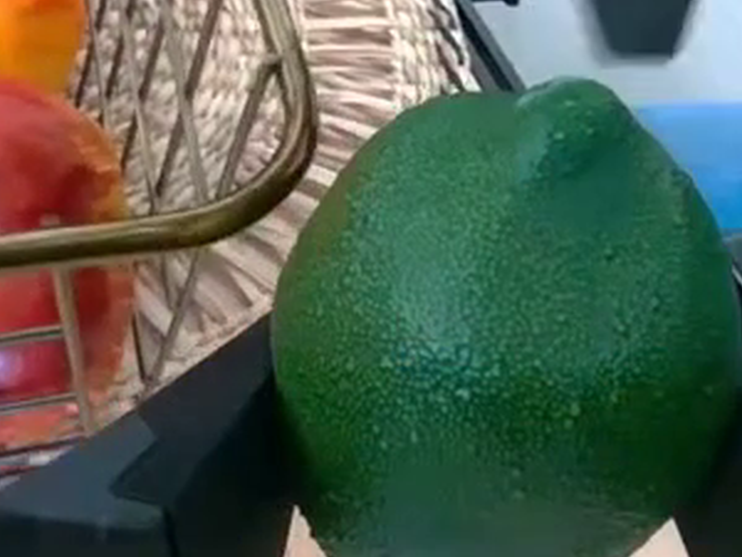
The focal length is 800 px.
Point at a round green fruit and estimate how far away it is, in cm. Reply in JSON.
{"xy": [508, 382], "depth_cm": 7.0}
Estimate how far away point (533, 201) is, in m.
0.073
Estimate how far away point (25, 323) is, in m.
0.128
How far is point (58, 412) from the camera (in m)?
0.140
